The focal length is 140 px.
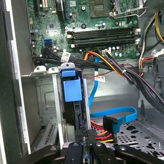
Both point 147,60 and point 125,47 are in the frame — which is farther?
point 125,47

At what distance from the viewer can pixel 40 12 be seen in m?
0.293

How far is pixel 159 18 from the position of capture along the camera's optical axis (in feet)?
1.076

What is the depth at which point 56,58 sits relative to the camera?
0.814 feet

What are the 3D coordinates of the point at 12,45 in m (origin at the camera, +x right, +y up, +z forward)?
(-0.079, 0.041, 0.150)

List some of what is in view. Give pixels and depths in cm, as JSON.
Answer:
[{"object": "disk", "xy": [71, 116], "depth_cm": 17.5}]

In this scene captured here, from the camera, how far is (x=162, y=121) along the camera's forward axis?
0.886 ft

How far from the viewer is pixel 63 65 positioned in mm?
165

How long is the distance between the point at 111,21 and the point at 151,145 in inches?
10.22

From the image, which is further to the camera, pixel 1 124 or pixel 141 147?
pixel 141 147

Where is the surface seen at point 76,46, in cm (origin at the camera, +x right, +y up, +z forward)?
(-1.2, 7.6, 28.9)

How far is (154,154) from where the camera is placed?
0.193 metres

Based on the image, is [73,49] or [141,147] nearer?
[141,147]

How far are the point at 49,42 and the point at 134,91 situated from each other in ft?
0.759

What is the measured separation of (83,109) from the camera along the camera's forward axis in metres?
0.179

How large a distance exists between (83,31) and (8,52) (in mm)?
193

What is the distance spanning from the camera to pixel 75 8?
0.302 meters

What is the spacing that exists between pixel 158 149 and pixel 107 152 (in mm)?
155
